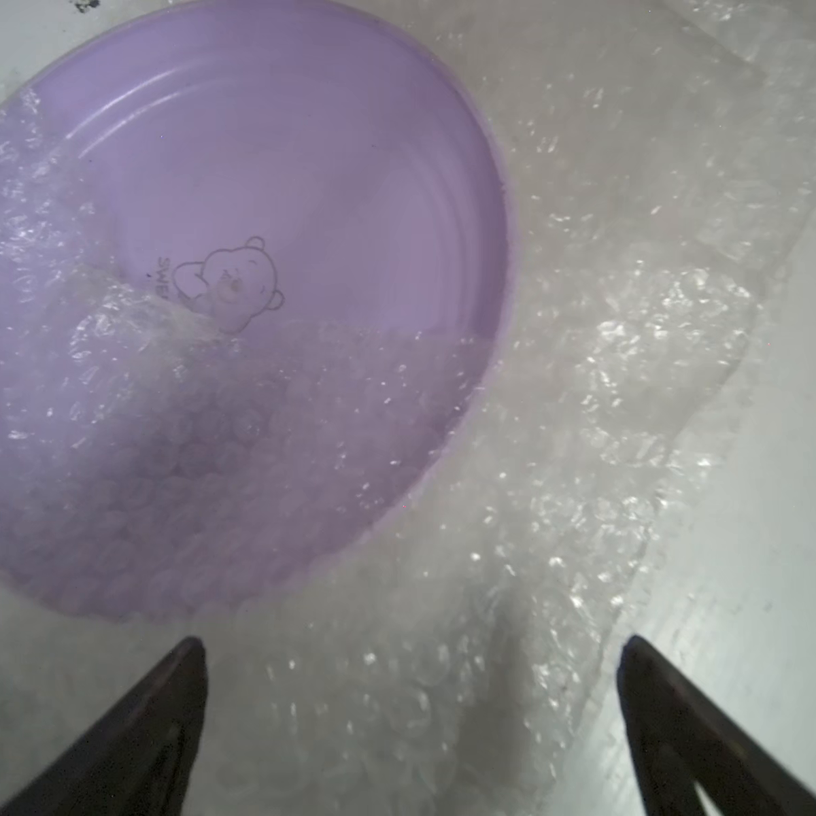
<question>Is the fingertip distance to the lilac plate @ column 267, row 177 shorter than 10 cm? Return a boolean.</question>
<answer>False</answer>
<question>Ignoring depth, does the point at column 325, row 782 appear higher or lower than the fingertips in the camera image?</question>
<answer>Lower</answer>
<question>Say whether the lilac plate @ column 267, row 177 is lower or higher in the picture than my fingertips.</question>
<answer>Higher</answer>
